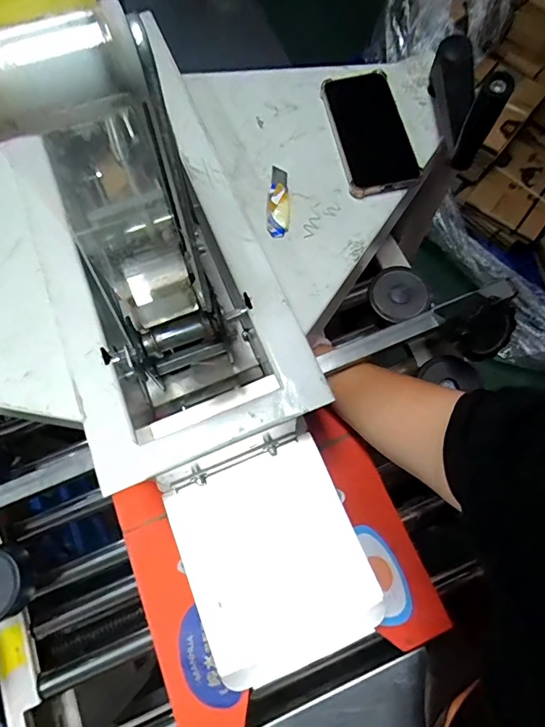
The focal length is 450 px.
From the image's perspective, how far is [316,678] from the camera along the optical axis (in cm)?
51.8

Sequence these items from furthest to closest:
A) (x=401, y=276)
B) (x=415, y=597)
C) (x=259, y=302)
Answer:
(x=401, y=276) → (x=415, y=597) → (x=259, y=302)

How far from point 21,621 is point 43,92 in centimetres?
61.2

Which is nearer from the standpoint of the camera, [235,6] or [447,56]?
[447,56]

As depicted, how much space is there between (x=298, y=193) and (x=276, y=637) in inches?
18.13

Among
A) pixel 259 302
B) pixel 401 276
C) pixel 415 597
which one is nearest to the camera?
pixel 259 302

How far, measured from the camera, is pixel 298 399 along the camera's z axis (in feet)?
1.288

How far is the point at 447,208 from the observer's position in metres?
1.304

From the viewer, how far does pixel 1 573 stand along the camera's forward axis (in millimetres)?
458

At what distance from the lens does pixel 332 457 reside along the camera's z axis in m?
0.517

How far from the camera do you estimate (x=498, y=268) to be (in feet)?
4.195

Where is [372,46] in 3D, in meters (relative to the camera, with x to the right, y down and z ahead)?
(0.356, -1.126, 1.593)

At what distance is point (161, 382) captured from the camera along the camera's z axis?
1.684 feet

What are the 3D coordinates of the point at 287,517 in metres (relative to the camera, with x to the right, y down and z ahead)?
(0.016, 0.162, 0.472)

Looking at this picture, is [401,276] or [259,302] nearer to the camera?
[259,302]

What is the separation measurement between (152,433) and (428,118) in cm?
47.8

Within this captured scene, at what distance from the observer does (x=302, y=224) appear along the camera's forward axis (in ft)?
1.606

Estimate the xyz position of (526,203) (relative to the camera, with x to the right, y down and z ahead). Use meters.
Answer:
(0.695, -0.438, 1.226)

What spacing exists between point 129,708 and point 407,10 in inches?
74.41

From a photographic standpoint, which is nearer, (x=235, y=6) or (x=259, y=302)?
(x=259, y=302)

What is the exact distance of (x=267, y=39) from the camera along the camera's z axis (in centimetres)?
94.9

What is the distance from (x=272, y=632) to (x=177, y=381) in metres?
0.275

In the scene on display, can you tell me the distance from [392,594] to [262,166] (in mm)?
496
